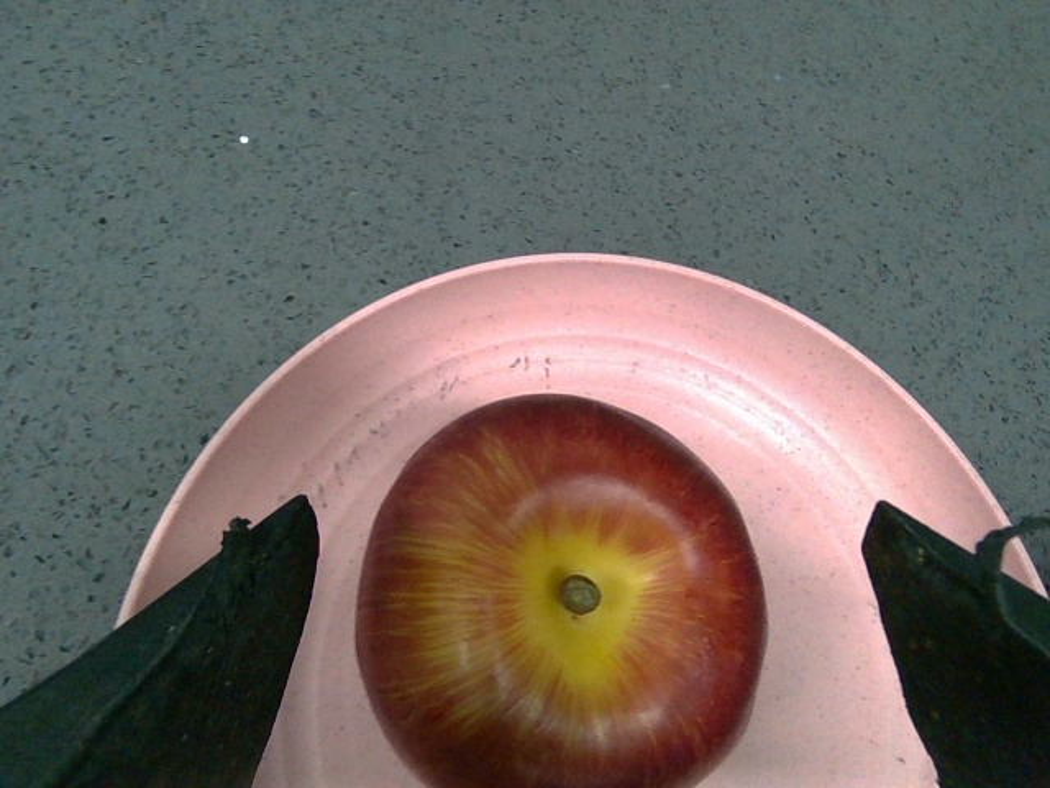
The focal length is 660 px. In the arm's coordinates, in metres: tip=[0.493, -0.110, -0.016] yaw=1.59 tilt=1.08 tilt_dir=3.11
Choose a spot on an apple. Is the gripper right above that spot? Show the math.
Apple: at (563, 600)
Where the gripper would land: (585, 531)
Gap right in the picture ≈ -0.003 m
Gap up in the picture ≈ -0.010 m
Picture right, in the arm's axes = (cos(yaw), sin(yaw)) = (cos(1.59), sin(1.59)) = (-0.019, 1.000)
Picture up, in the arm's axes = (-sin(yaw), cos(yaw)) = (-1.000, -0.019)
Move = gap right * picture right + gap up * picture up = -0.003 * (-0.019, 1.000) + (-0.010) * (-1.000, -0.019) = (0.010, -0.003) m
Target = tip + move = (0.493, -0.110) + (0.010, -0.003) = (0.503, -0.113) m
Length of the move = sqrt(0.010^2 + (-0.003)^2) = 0.010 m
Lined up (within 0.02 m)? 0.010 < 0.02, so yes
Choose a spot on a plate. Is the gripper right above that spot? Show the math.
Plate: at (811, 435)
Where the gripper would land: (585, 531)
Gap right in the picture ≈ 0.081 m
Gap up in the picture ≈ 0.056 m
Picture right, in the arm's axes = (cos(yaw), sin(yaw)) = (cos(1.59), sin(1.59)) = (-0.019, 1.000)
Picture up, in the arm's axes = (-sin(yaw), cos(yaw)) = (-1.000, -0.019)
Move = gap right * picture right + gap up * picture up = 0.081 * (-0.019, 1.000) + 0.056 * (-1.000, -0.019) = (-0.058, 0.080) m
Target = tip + move = (0.493, -0.110) + (-0.058, 0.080) = (0.435, -0.030) m
Length of the move = sqrt((-0.058)^2 + 0.080^2) = 0.099 m
Lined up (within 0.02 m)? 0.099 >= 0.02, so no
